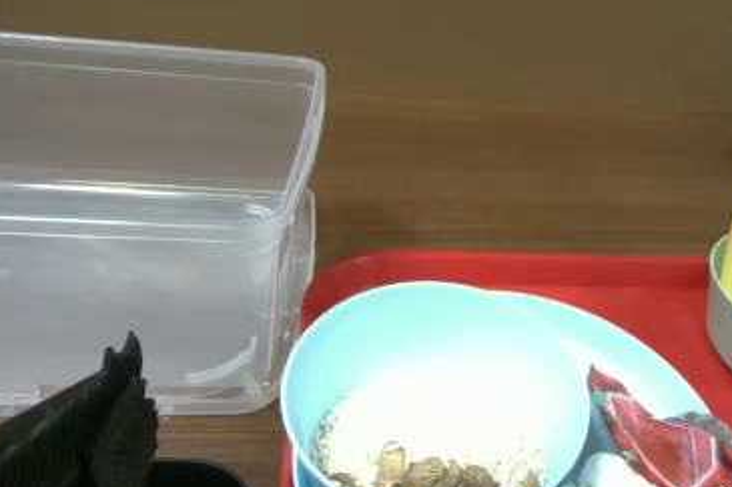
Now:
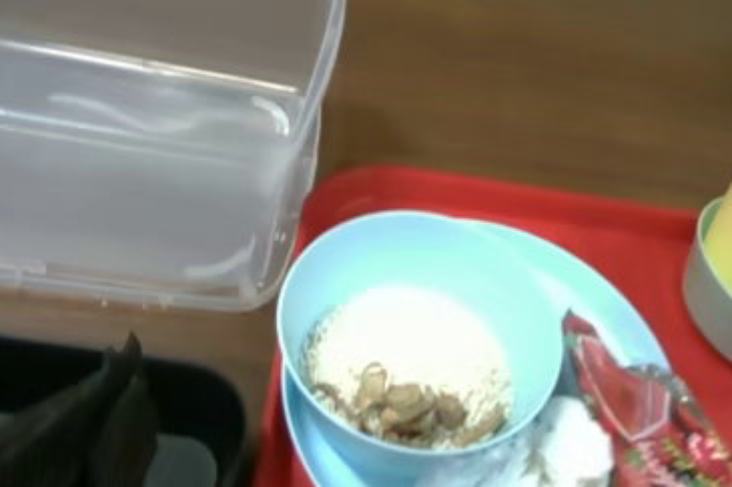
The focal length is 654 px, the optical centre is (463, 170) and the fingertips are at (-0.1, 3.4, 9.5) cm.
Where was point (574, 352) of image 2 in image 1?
[605, 408]
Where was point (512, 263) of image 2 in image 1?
[526, 321]
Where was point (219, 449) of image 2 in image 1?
out of view
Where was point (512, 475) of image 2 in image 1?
out of view
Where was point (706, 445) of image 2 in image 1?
out of view
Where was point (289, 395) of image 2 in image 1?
out of view
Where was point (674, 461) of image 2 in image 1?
out of view
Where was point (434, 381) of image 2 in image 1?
[457, 455]
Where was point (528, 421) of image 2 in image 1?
[562, 480]
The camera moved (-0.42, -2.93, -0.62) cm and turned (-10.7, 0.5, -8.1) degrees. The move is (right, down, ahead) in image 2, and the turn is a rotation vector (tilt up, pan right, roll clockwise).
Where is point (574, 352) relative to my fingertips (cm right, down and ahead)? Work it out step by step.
Match in image 1: (605, 408)
Lens distortion: small
Without the rotation = (605, 408) rotated by (10.7, -0.5, 8.1) degrees = (567, 293)
Disparity in y = 293 - 352 = -59 px
Pixels from centre = 293 - 170 = 123 px
Depth = (focal length · move down - pixels from centre · move ahead) / disparity = (654 · (-2.93) - 123 · (-0.62)) / (-59) = (-1916.22 - (-76.26)) / (-59) = -1839.96 / (-59) = 31.2 cm
Right of the camera = (x - centre x) · depth / focal length = (574 - 463) · 31.2 / 654 = 5.3 cm
Down from the camera = (y - centre y) · depth / focal length = (352 - 170) · 31.2 / 654 = 8.7 cm
From the fingertips = (right, down, depth) - fingertips = (5.3, 8.7, 31.2) - (-0.1, 3.4, 9.5) = (5.4, 5.3, 21.7) cm
Between the fingers? no
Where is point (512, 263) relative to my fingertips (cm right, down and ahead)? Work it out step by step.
Match in image 1: (526, 321)
Lens distortion: small
Without the rotation = (526, 321) rotated by (10.7, -0.5, 8.1) degrees = (506, 203)
Disparity in y = 203 - 263 = -60 px
Pixels from centre = 203 - 170 = 33 px
Depth = (focal length · move down - pixels from centre · move ahead) / disparity = (654 · (-2.93) - 33 · (-0.62)) / (-60) = (-1916.22 - (-20.46)) / (-60) = -1895.76 / (-60) = 31.6 cm
Right of the camera = (x - centre x) · depth / focal length = (512 - 463) · 31.6 / 654 = 2.4 cm
Down from the camera = (y - centre y) · depth / focal length = (263 - 170) · 31.6 / 654 = 4.5 cm
From the fingertips = (right, down, depth) - fingertips = (2.4, 4.5, 31.6) - (-0.1, 3.4, 9.5) = (2.5, 1.1, 22.1) cm
Between the fingers? no
